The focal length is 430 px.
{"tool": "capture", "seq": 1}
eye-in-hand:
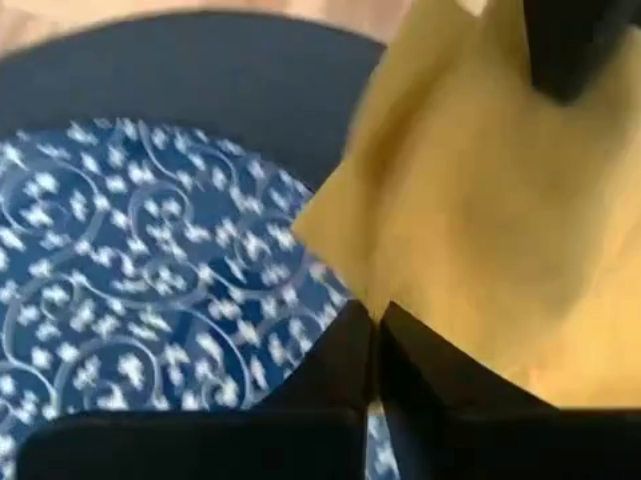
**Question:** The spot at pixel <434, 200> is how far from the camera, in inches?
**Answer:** 5.9 inches.

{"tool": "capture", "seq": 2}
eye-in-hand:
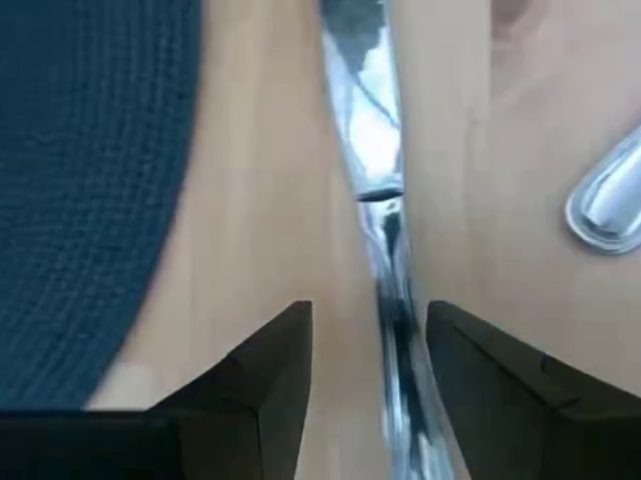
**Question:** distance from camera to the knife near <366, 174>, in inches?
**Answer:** 4.7 inches.

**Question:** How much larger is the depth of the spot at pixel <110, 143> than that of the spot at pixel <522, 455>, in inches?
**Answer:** 3.0 inches.

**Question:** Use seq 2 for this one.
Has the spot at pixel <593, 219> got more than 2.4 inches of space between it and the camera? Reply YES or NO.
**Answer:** YES.

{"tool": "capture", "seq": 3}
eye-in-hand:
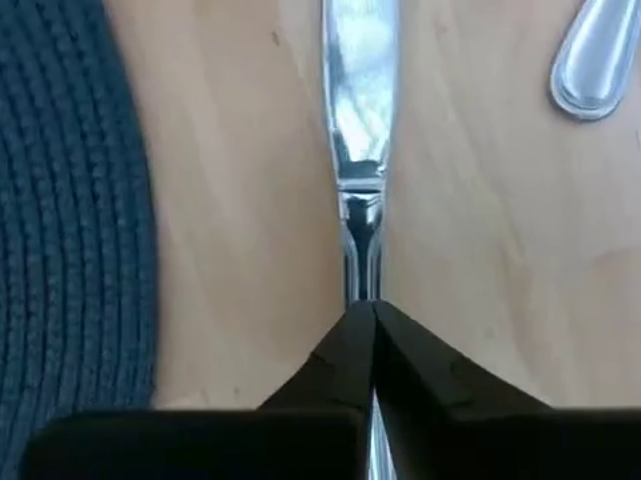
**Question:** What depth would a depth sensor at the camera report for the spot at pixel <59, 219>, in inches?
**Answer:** 4.5 inches.

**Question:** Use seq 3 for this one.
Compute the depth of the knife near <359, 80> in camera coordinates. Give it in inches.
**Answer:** 4.4 inches.

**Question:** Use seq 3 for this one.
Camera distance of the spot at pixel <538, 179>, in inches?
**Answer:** 4.5 inches.

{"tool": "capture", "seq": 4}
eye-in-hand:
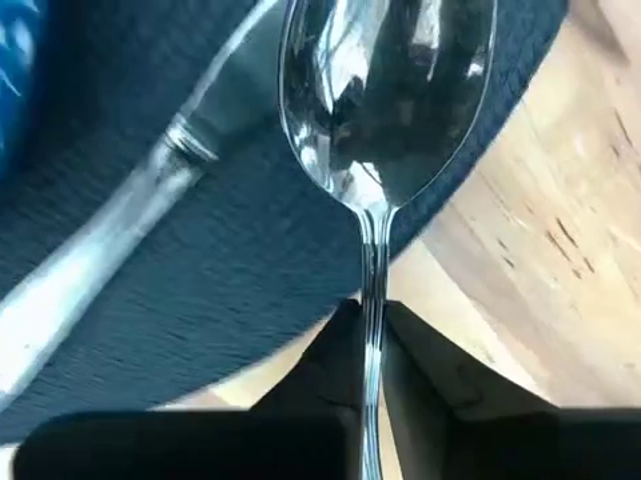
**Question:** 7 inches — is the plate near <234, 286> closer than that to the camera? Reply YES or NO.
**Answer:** YES.

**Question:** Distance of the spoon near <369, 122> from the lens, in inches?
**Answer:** 3.9 inches.

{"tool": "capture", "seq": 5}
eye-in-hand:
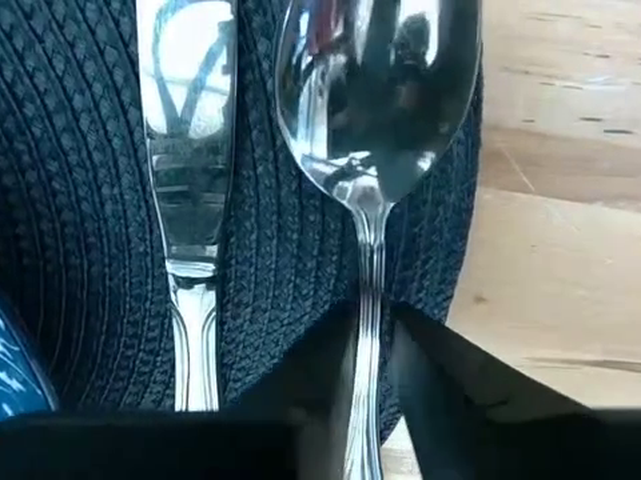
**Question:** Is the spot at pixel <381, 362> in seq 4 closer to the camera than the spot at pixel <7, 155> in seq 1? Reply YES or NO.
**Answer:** YES.

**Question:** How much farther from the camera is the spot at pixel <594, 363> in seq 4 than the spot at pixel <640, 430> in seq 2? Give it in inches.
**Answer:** 4.5 inches.

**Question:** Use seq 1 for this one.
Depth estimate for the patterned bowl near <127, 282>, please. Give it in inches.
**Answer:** 6.7 inches.

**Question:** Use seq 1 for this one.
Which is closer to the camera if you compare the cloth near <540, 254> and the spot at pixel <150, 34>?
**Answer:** The cloth near <540, 254>.

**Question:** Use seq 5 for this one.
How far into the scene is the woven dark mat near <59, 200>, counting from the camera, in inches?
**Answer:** 3.8 inches.

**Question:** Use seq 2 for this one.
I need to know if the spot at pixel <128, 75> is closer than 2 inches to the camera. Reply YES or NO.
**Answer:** NO.

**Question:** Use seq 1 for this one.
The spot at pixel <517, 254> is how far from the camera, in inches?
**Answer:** 6.5 inches.

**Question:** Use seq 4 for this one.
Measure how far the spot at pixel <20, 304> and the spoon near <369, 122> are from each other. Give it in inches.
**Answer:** 4.2 inches.

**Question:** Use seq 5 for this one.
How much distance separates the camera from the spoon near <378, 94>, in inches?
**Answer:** 3.2 inches.

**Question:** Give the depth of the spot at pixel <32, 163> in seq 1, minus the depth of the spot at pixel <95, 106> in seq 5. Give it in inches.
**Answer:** 3.2 inches.

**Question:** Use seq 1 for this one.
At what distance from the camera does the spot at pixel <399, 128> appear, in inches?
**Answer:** 5.6 inches.

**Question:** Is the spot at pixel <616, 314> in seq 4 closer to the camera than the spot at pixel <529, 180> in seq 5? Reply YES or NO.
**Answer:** NO.

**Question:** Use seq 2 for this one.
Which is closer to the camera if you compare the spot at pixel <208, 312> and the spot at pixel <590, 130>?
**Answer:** The spot at pixel <590, 130>.

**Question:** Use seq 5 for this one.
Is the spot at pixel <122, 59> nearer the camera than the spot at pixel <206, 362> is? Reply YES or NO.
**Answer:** YES.

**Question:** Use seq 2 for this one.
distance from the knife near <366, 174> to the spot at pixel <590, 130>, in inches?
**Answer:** 2.3 inches.

